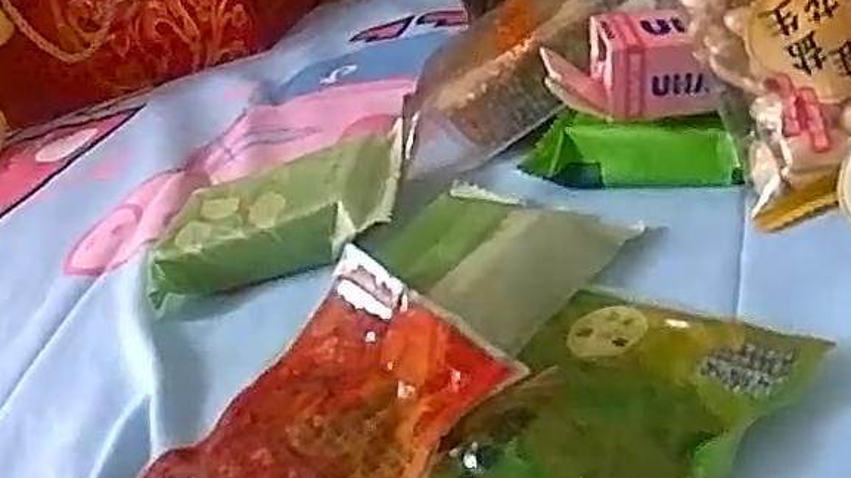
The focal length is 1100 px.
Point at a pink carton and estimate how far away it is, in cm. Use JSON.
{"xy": [651, 78], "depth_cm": 26.8}
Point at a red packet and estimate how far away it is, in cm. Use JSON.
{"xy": [311, 455], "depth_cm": 22.0}
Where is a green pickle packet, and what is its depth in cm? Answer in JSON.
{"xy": [618, 422], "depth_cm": 21.0}
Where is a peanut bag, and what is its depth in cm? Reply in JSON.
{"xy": [789, 18], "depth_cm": 24.2}
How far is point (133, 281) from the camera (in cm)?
34.7
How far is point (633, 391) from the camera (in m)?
0.219
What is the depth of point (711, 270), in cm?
25.5
